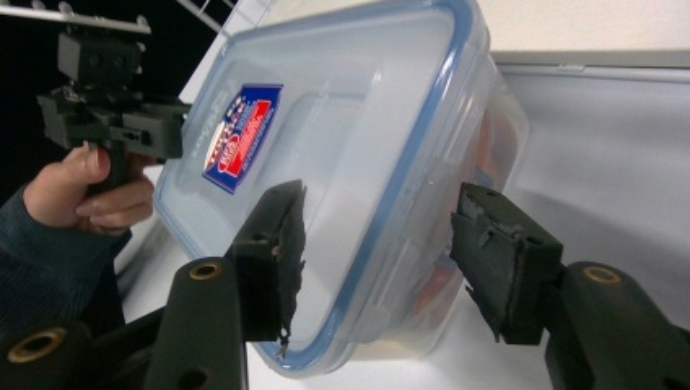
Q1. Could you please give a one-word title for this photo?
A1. Gripping

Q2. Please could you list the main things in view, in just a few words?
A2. Clear plastic container, black grippers, a hand

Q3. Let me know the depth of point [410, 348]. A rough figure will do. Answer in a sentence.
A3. Its depth is about 15 cm.

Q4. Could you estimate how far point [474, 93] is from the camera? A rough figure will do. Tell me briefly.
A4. Estimated at 10 cm.

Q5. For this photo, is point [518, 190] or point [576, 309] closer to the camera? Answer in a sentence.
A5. It's point [576, 309].

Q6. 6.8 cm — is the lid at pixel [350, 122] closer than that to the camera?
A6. no

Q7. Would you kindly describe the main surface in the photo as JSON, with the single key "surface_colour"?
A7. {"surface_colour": "white"}

